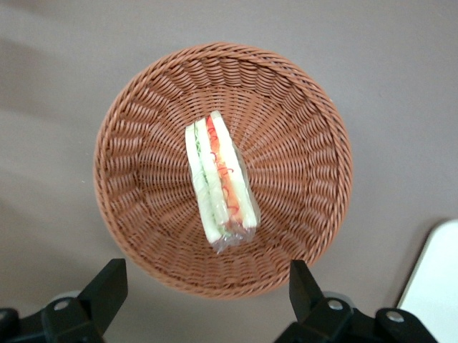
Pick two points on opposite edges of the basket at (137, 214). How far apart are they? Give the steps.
Physical span ≈ 28.9 cm
Opposite edges: (117, 243), (328, 97)
Span in the image = √((328 − 117)² + (243 − 97)²) = 257 px
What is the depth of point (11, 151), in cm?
36.5
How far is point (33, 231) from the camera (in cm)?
38.2
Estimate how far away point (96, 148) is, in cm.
31.0
